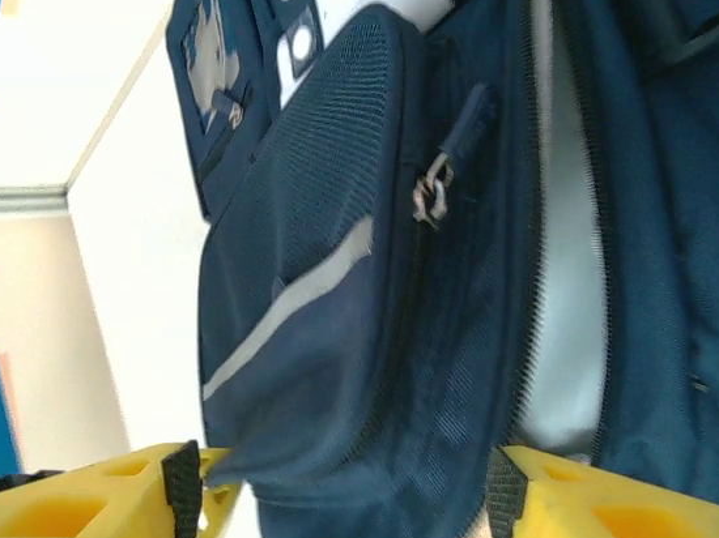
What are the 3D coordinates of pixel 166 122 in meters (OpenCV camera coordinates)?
(-0.201, -0.153, 0.531)

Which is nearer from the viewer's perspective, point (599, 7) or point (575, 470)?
point (575, 470)

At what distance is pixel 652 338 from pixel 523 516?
10.1 centimetres

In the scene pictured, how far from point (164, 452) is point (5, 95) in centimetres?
64.6

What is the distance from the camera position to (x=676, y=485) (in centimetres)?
15.6

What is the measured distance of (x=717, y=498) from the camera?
15.1 cm

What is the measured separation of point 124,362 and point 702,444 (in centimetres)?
70.6

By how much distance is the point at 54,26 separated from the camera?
1.607ft

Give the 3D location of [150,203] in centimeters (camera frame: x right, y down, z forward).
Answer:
(-23.9, -7.6, 58.0)

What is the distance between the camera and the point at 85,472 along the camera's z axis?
7.5 cm

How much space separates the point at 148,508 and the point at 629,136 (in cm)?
15.6

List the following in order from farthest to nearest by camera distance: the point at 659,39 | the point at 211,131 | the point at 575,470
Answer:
the point at 211,131
the point at 659,39
the point at 575,470

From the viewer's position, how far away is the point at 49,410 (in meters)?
0.734

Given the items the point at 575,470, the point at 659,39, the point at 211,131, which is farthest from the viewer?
the point at 211,131

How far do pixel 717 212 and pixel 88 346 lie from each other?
85.0 cm

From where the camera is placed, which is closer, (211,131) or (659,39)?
(659,39)

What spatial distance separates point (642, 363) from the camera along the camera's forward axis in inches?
6.23

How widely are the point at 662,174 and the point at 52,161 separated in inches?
30.99

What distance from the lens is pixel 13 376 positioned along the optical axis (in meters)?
0.718

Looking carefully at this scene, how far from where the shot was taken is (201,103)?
362 mm

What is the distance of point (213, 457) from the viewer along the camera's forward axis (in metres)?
0.215

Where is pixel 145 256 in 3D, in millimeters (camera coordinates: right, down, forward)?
(-257, -15, 608)

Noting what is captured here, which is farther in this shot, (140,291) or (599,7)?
(140,291)
